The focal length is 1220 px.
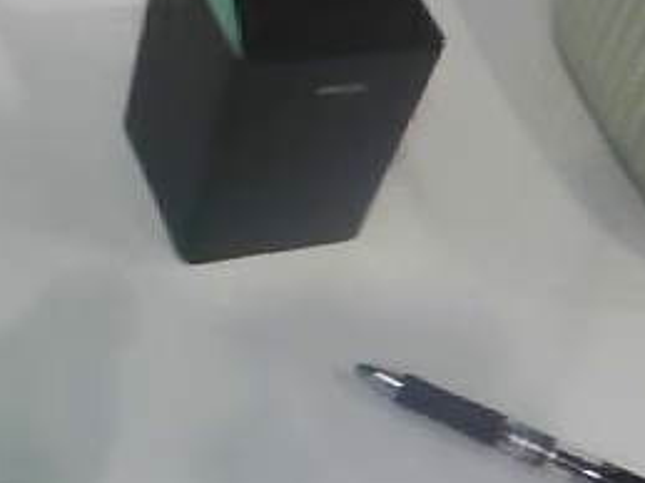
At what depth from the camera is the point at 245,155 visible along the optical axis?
1.282 feet

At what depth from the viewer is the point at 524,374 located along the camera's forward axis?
441 millimetres

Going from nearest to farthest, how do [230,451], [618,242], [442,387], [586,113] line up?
[230,451] < [442,387] < [618,242] < [586,113]

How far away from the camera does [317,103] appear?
38.3 cm

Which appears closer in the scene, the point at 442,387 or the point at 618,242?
the point at 442,387

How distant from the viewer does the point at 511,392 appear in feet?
1.43

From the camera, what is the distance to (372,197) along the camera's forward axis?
0.44m

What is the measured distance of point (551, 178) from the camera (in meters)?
0.51

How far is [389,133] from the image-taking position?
1.347ft

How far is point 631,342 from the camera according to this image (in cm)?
46.5

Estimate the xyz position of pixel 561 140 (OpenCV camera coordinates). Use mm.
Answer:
(101, -42, 525)

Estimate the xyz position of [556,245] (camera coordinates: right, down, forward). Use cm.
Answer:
(9.2, 0.2, 48.6)

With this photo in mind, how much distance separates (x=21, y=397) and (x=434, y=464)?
0.450ft

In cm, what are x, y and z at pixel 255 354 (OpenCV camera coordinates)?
(-2.3, 3.9, 41.5)

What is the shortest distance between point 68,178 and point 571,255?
197mm

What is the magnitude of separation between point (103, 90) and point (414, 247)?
0.441 feet

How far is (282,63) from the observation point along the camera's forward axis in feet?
1.19

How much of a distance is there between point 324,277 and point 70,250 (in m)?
0.09

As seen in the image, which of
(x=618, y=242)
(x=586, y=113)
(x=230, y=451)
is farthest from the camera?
(x=586, y=113)

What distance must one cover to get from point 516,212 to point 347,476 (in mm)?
147

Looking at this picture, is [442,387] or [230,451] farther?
[442,387]

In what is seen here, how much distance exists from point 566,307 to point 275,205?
0.12 meters
